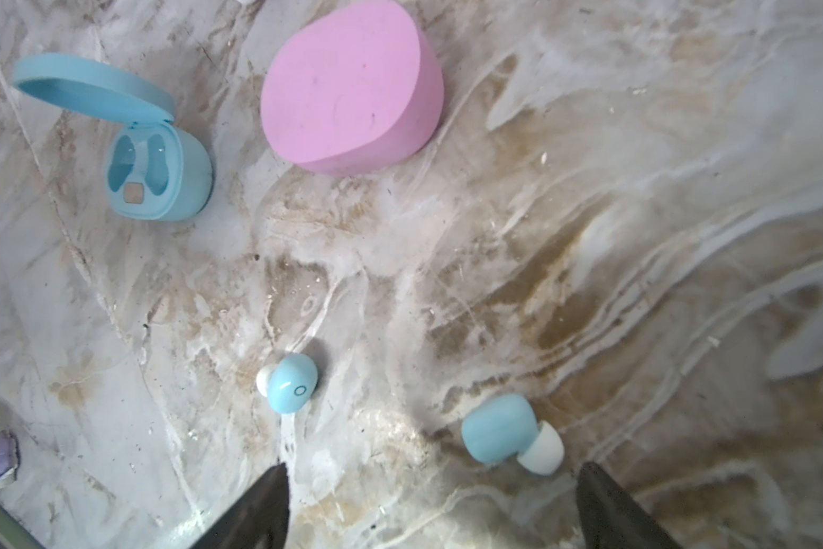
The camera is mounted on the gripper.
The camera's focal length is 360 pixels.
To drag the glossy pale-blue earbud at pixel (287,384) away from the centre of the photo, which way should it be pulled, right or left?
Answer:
left
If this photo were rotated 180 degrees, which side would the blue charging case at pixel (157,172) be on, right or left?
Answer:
right
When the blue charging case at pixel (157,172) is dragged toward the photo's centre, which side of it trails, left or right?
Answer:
left
